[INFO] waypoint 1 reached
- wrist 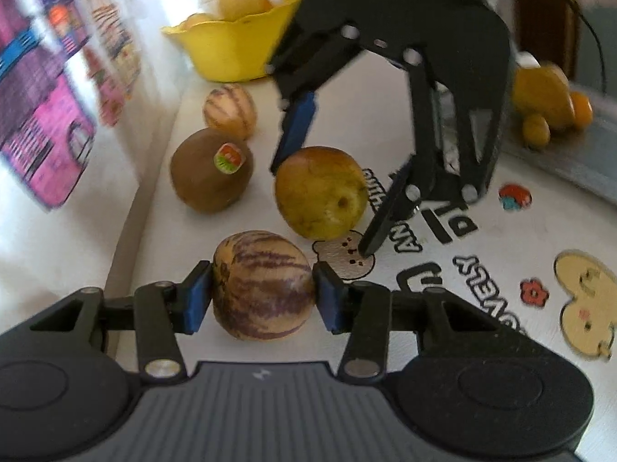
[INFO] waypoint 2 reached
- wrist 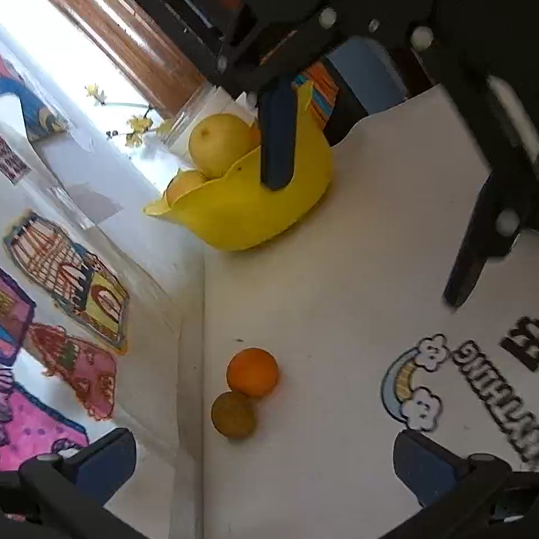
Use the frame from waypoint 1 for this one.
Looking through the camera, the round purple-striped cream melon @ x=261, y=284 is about 129 millimeters away.
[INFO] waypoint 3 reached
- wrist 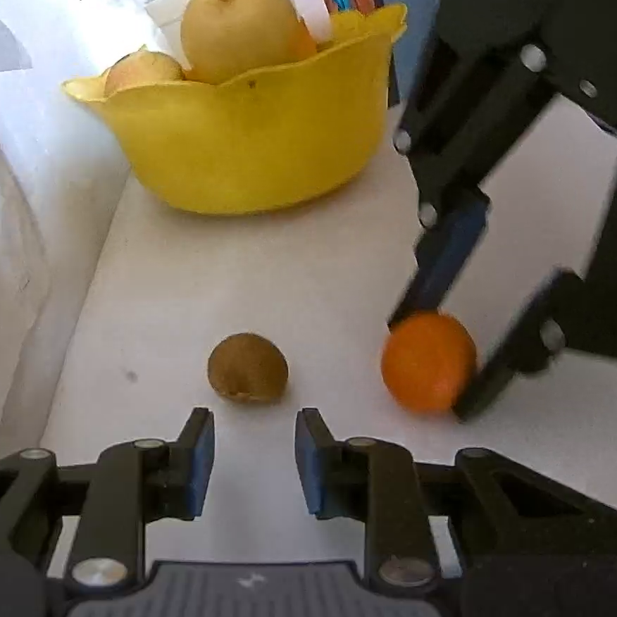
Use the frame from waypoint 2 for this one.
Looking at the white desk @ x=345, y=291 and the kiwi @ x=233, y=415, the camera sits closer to the kiwi.
